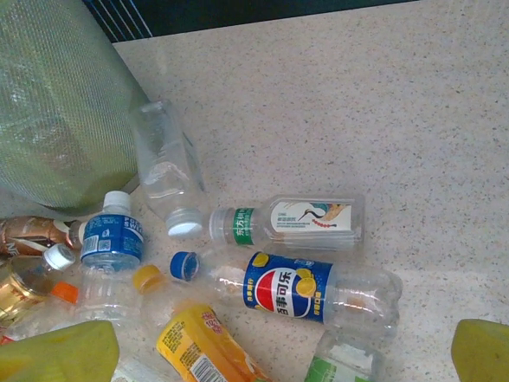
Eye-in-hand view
(1) What's the left-right separation from the fingertips to the blue-labelled bottle at (112, 238)?
Solution: Maybe 18.2 cm left.
(2) How far ahead along the tool axis is the blue-labelled bottle at (112, 238) from the TCP?
Solution: 24.6 cm or so.
(3) How far ahead, along the approach direction, is the blue-and-red-labelled bottle at (352, 298) from the gripper fingers?
Solution: About 16.1 cm along the axis.
(4) How far is the lime-green label at (243, 214) from my fingertips?
Solution: I'd put it at 26.3 cm.
(5) does the gripper need to shift left to line up with the blue-and-red-labelled bottle at (352, 298)
(Y/N)
Solution: N.
